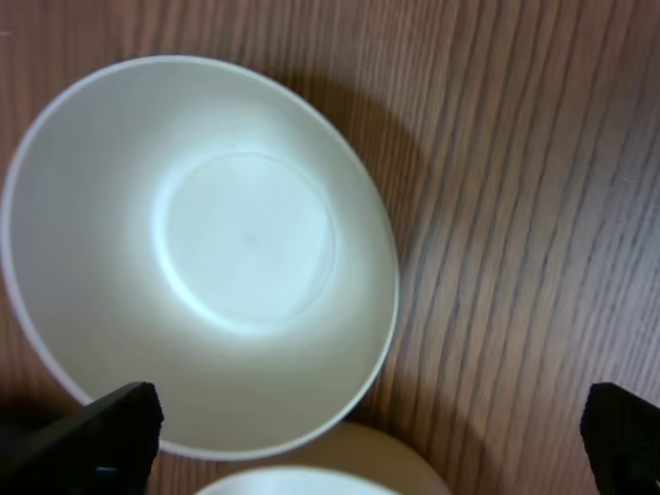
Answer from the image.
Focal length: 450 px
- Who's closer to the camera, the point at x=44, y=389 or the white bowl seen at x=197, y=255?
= white bowl seen at x=197, y=255
